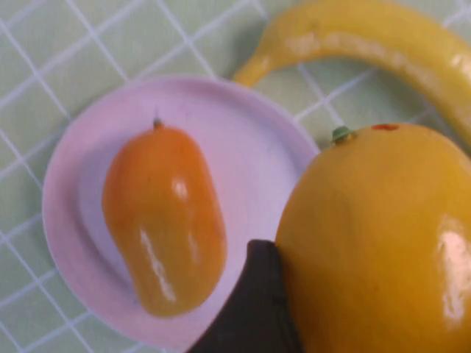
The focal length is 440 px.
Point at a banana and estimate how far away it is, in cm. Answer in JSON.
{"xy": [385, 34], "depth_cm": 22.7}
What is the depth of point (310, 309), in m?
0.09
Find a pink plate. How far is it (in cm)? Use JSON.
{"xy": [257, 154], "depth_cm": 27.1}
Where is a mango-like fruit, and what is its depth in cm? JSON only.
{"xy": [164, 220], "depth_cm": 23.5}
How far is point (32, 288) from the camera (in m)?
0.32
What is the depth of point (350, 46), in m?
0.24
